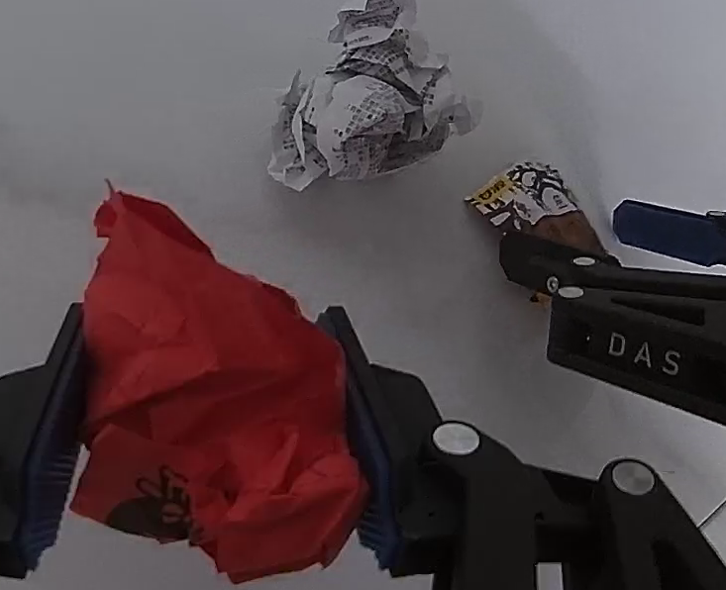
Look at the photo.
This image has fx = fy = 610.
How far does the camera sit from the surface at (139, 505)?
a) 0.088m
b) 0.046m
a) 0.088m
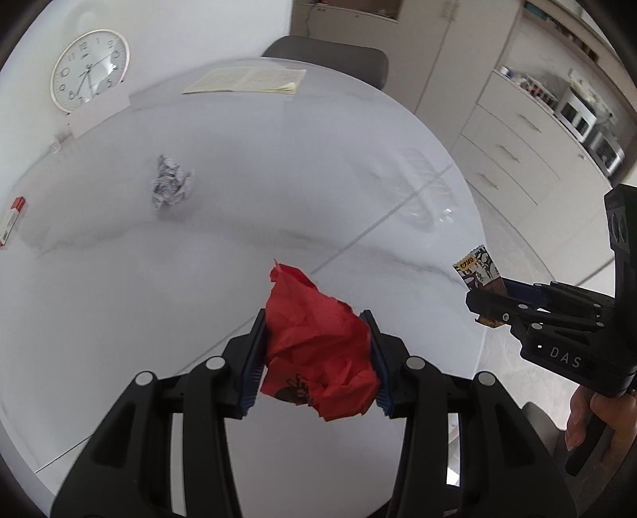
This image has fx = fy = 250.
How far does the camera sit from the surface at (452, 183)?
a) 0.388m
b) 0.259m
a) 0.388m
